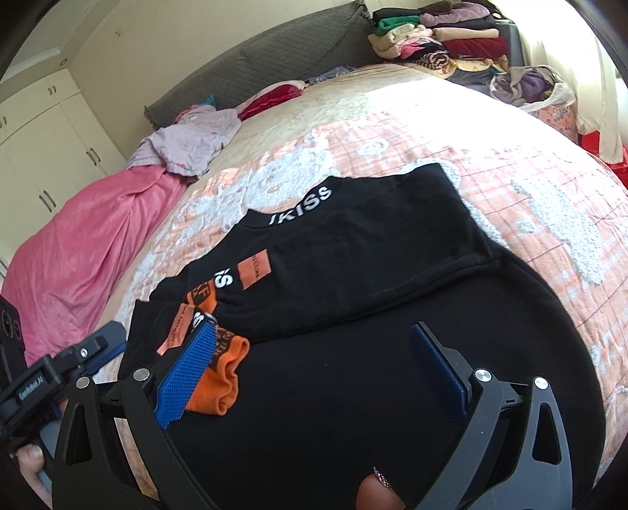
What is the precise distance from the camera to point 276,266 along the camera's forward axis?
10.59 inches

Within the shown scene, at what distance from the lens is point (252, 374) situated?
18.9 cm

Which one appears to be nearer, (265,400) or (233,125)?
(265,400)

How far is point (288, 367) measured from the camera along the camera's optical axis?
18.3cm

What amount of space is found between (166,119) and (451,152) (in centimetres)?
235.1

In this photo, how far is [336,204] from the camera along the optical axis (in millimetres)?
302

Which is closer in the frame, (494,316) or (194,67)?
(494,316)

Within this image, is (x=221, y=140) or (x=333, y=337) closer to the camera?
(x=333, y=337)

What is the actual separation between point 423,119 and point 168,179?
2.664 feet

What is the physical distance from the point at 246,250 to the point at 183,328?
0.133m

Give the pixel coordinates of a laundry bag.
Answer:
(529, 86)

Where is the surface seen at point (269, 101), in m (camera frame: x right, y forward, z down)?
(-0.267, 1.267, -0.978)

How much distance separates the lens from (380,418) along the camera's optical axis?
0.132 metres

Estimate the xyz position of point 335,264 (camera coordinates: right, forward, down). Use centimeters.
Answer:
(2.3, 23.8, 0.7)

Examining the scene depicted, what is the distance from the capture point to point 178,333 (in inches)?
9.15

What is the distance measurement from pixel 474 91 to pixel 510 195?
0.538 metres

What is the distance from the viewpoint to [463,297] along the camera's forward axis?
0.528 ft

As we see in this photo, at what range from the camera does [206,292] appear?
28.1cm
